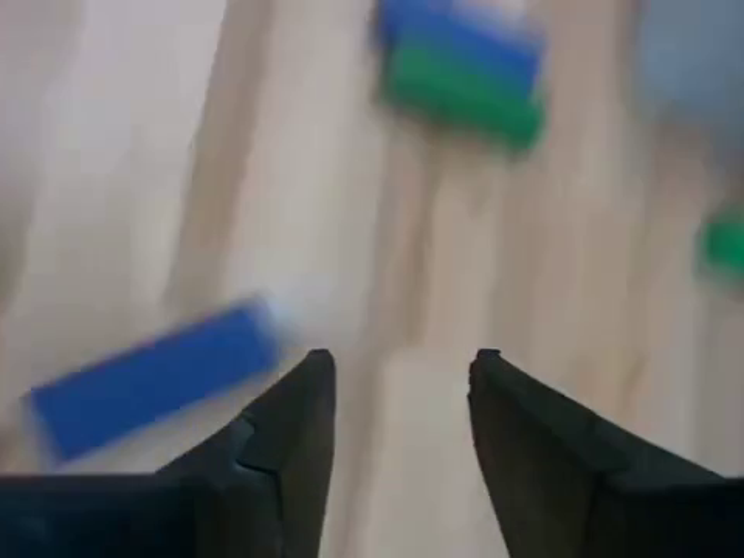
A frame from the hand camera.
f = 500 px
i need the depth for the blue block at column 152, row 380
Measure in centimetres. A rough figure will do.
About 17 centimetres.
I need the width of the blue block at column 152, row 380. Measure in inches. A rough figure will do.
About 1 inch.
